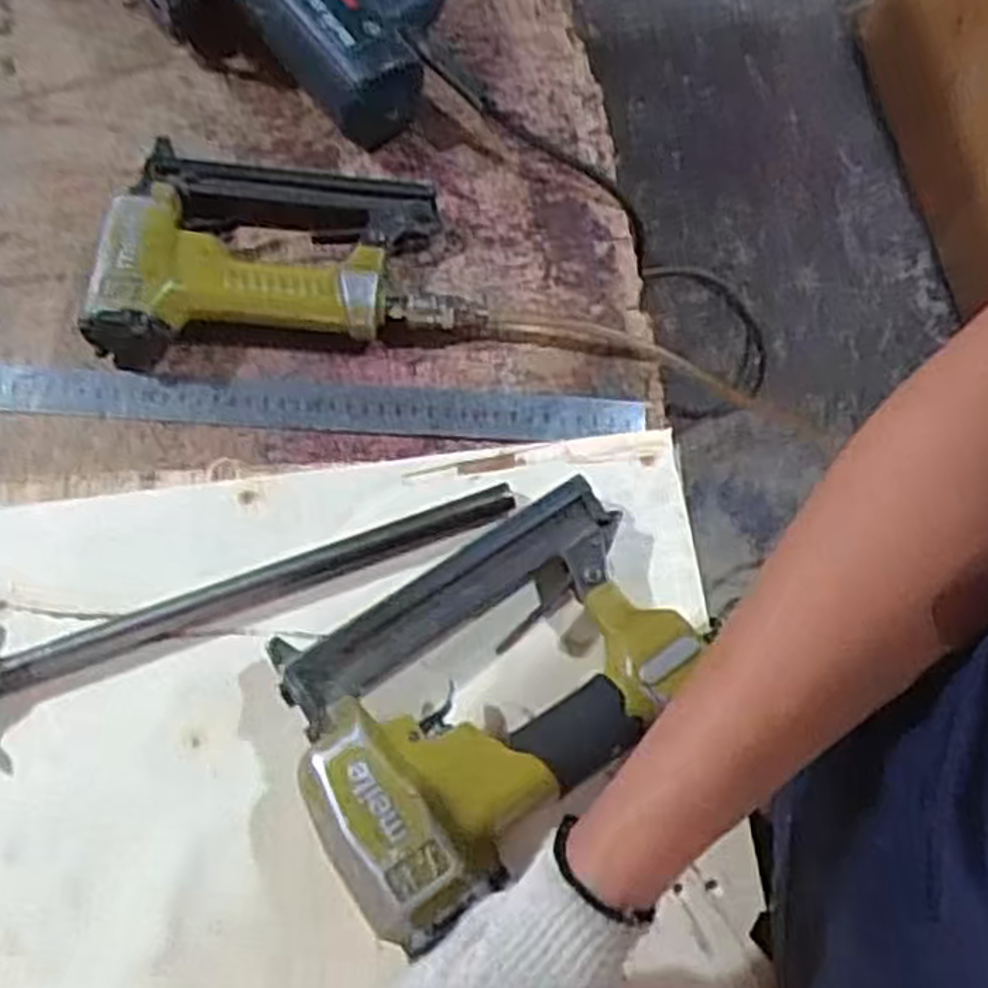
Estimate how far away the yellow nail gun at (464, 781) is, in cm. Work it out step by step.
Opposite edges: (334, 869), (688, 620)
Real size ≈ 21.2 cm
Size in the image = √((688 - 334)² + (869 - 620)²) = 433 px
Focal length ≈ 1010 px
Distance = focal length × real size / size in the image = 1010 × 21.2 / 433 = 49.5 cm
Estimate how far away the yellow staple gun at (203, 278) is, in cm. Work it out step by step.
Opposite edges: (100, 232), (439, 229)
Real size ≈ 20.5 cm
Size in the image = √((439 - 100)² + (232 - 229)²) = 339 px
Distance = focal length × real size / size in the image = 1010 × 20.5 / 339 = 61.1 cm
